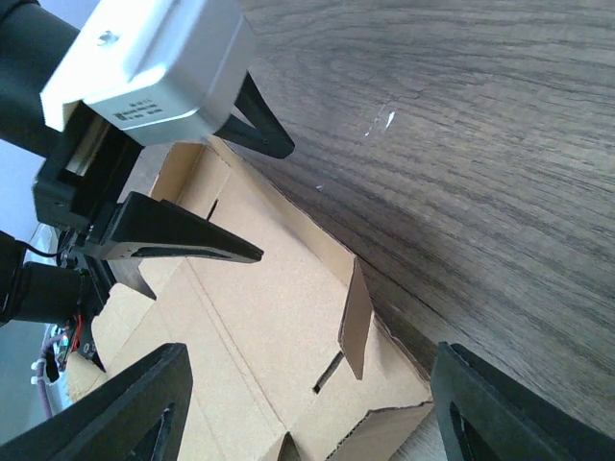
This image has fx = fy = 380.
distance from the surface at 587,170 to the surface at 479,323 is roughly 8 cm
The surface at 490,180 has a depth from the camera of 19 cm.
Seen from the camera, the surface at 587,170 lies at a depth of 16 cm.
In this image, the depth of the surface at 228,214 is roughly 31 cm.
The camera is separated from the surface at 504,30 by 21 cm.
Along the depth axis, the surface at 149,172 lies beyond the surface at 479,323 by 26 cm.
Measured from the camera, the surface at 521,402 is 6 cm away.
